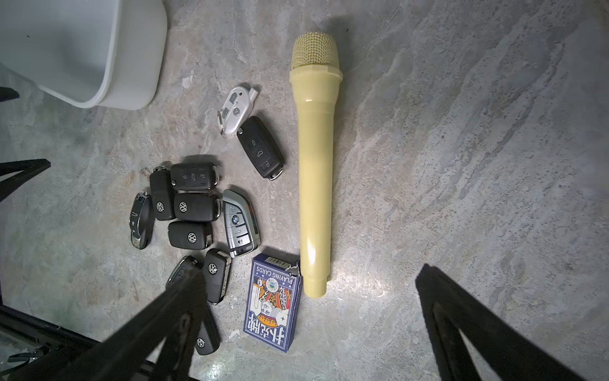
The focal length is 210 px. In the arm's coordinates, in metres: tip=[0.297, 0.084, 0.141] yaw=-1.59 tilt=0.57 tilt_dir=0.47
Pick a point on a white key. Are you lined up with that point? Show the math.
White key: pixel (235, 107)
Spot straight below the gripper: (345, 245)
Error right in the image ~ -0.128 m
Error up in the image ~ 0.146 m
Image right, in the arm's axes = (cos(yaw), sin(yaw)) = (cos(-1.59), sin(-1.59)) = (-0.019, -1.000)
Image up, in the arm's axes = (-sin(yaw), cos(yaw)) = (1.000, -0.019)
Move = error right * image right + error up * image up = -0.128 * (-0.019, -1.000) + 0.146 * (1.000, -0.019) = (0.148, 0.125) m
Target = tip + move = (0.297, 0.084) + (0.148, 0.125) = (0.445, 0.209) m
Length of the move = sqrt(0.148**2 + 0.125**2) = 0.194 m
Lined up (within 0.02 m)? 0.194 >= 0.02, so no
